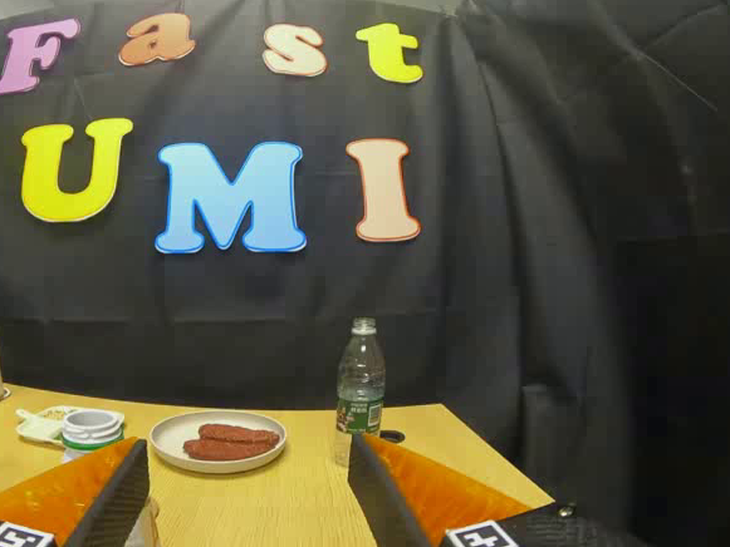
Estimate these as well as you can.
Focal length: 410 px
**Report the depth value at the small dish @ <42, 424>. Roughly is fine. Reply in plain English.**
In camera coordinates, the small dish @ <42, 424> has a depth of 18 inches.

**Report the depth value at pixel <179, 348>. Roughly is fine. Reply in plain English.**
In camera coordinates, pixel <179, 348> has a depth of 34 inches.

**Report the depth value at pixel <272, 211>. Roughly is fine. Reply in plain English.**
In camera coordinates, pixel <272, 211> has a depth of 36 inches.

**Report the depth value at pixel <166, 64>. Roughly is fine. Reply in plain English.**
In camera coordinates, pixel <166, 64> has a depth of 35 inches.

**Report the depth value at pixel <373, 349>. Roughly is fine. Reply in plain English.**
In camera coordinates, pixel <373, 349> has a depth of 20 inches.

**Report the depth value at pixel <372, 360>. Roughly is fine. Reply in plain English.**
In camera coordinates, pixel <372, 360> has a depth of 20 inches.

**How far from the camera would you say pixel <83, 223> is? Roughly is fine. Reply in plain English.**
Measured from the camera, pixel <83, 223> is 32 inches away.

